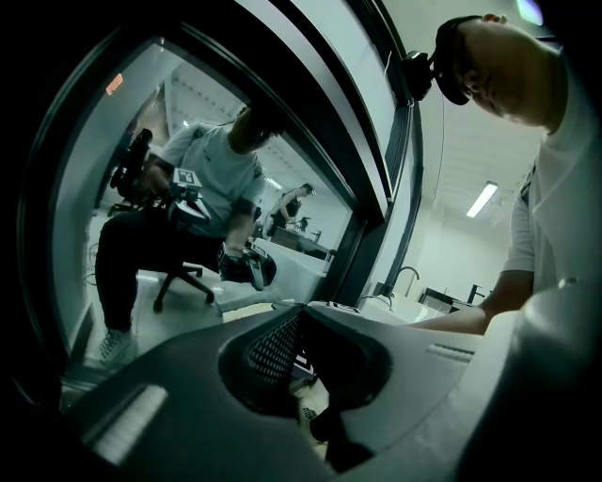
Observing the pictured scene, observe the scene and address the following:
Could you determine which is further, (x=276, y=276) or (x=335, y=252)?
(x=276, y=276)

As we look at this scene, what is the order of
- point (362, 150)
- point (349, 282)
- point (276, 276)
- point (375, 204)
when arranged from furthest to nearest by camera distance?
point (276, 276) → point (349, 282) → point (375, 204) → point (362, 150)

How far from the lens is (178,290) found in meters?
0.787

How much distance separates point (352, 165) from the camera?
1.103ft

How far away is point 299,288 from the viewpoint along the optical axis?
2.526ft

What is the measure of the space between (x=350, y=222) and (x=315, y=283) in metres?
0.361

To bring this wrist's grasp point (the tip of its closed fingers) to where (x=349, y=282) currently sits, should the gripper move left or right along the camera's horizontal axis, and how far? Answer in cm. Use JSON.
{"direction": "right", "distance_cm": 20.7}

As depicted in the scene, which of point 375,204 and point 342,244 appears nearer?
point 375,204

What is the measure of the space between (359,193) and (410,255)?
2.737m

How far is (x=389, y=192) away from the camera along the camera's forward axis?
1.684ft

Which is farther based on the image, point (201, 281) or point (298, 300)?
point (201, 281)

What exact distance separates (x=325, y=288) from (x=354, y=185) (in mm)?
480

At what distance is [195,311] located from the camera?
0.732 metres

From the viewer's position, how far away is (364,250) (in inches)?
23.93

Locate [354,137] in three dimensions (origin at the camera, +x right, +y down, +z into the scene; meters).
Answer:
(0.112, -0.217, 0.258)

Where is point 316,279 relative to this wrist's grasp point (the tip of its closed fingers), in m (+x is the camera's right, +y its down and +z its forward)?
(0.069, 0.159, 0.619)

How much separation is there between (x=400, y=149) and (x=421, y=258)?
2.638 m

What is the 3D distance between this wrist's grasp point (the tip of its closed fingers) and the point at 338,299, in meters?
0.579

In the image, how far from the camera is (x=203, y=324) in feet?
2.212

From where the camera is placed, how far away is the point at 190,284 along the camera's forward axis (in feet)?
3.023

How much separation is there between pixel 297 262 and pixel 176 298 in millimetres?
848

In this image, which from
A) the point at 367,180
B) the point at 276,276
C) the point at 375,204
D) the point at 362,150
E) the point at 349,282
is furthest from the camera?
the point at 276,276

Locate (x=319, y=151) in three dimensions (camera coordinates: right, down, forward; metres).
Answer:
(0.044, -0.223, 0.327)

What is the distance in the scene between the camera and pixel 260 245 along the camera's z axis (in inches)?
43.66

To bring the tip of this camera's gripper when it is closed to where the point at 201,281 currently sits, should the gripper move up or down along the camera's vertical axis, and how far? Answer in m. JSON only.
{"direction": "down", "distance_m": 0.326}

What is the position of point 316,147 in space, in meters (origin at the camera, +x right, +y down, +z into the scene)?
(0.036, -0.228, 0.317)

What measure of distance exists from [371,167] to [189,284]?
52.49 inches
